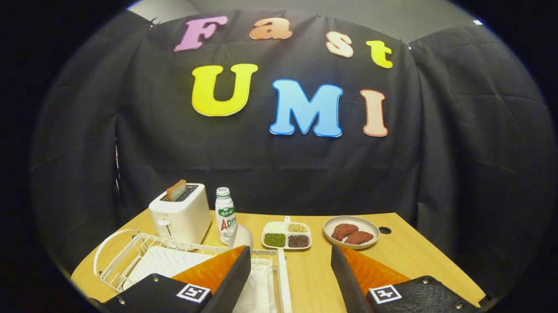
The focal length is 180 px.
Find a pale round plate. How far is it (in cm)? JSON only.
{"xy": [361, 223], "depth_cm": 61.6}
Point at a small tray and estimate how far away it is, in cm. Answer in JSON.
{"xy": [275, 227], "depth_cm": 58.1}
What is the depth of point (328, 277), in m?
0.373
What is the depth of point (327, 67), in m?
0.702
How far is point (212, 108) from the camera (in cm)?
66.9
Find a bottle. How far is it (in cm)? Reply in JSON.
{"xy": [226, 220], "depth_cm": 43.7}
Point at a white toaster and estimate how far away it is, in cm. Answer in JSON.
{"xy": [182, 217], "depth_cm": 38.1}
